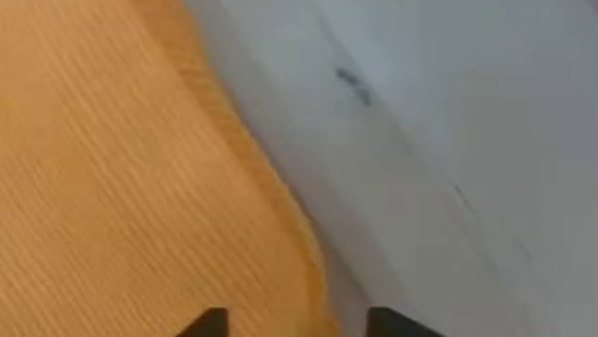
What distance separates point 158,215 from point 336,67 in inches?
1.98

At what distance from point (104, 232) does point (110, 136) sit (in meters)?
0.021

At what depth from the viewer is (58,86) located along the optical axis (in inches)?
5.08

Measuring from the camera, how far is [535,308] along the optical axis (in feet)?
0.440

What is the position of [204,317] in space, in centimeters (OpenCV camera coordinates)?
(-1.6, 2.5, 9.6)

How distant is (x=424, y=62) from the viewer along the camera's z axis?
0.444 ft

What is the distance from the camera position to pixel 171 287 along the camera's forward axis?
0.128 m

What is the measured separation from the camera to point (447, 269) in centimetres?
13.3

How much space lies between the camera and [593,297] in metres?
0.135

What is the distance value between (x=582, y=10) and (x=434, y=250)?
61 millimetres

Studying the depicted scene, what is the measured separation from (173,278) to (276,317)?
0.024 metres

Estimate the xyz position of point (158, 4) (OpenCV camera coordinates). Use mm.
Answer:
(-31, -35, 131)

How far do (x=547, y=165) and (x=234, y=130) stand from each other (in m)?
0.068

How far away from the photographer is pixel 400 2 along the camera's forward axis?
0.445 feet

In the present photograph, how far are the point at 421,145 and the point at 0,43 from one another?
0.310 feet

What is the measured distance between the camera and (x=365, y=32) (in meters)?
0.135

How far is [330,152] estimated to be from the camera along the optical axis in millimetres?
133

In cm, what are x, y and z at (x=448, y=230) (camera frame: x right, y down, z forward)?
(3.2, 1.4, 13.4)
